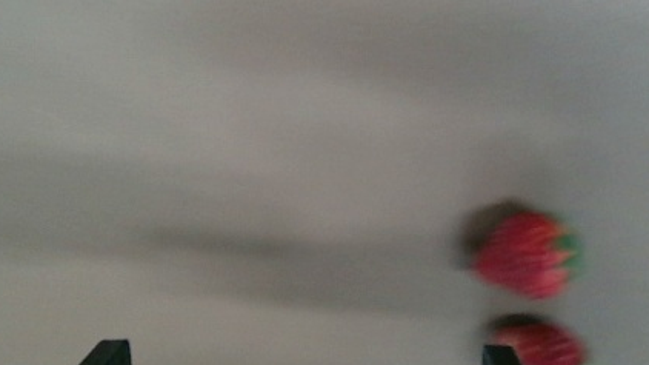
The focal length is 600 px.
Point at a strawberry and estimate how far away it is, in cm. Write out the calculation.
Location: (529, 254)
Endpoints: (488, 237), (575, 269)
Apparent size = √((575 - 488)² + (269 - 237)²) = 93 px
Actual size ≈ 3.2 cm
Depth = focal length × actual size / apparent size = 600 × 3.2 / 93 = 20.6 cm
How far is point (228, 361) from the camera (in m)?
0.24
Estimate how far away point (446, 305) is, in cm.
23.9
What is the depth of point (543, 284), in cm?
20.9
